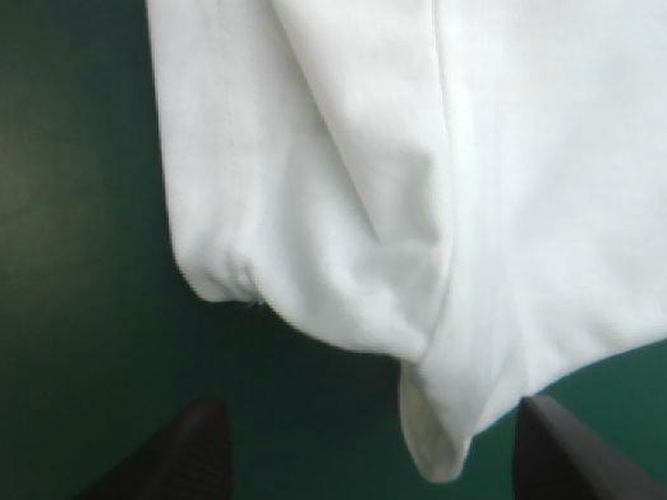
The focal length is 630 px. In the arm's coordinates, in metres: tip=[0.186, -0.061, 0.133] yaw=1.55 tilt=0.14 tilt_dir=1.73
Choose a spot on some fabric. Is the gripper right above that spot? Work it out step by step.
Fabric: at (500, 195)
Going straight down, the gripper lands at: (348, 329)
Offset right in the picture ~ 0.037 m
Offset up in the picture ~ 0.037 m
Picture right, in the arm's axes = (cos(yaw), sin(yaw)) = (cos(1.55), sin(1.55)) = (0.021, 1.000)
Picture up, in the arm's axes = (-sin(yaw), cos(yaw)) = (-1.000, 0.021)
Move = offset right * picture right + offset up * picture up = 0.037 * (0.021, 1.000) + 0.037 * (-1.000, 0.021) = (-0.036, 0.038) m
Target = tip + move = (0.186, -0.061) + (-0.036, 0.038) = (0.150, -0.023) m
Length of the move = sqrt((-0.036)**2 + 0.038**2) = 0.052 m
Lined up (within 0.02 m)? 0.052 >= 0.02, so no
